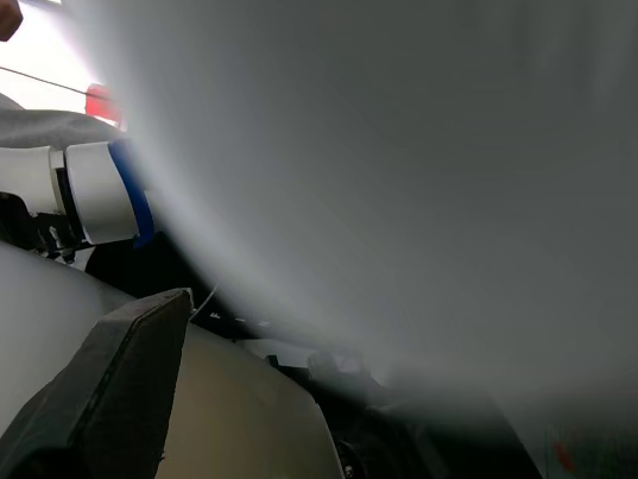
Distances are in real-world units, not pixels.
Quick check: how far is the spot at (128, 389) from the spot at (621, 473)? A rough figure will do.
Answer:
0.08 m.
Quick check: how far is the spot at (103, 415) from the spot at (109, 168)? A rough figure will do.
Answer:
0.27 m.
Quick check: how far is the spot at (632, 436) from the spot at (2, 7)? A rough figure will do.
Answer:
0.81 m.
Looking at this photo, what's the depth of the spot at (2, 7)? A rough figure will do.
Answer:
0.63 m.
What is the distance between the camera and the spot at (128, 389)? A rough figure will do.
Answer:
0.07 m.
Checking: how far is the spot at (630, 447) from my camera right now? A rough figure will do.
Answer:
0.07 m.
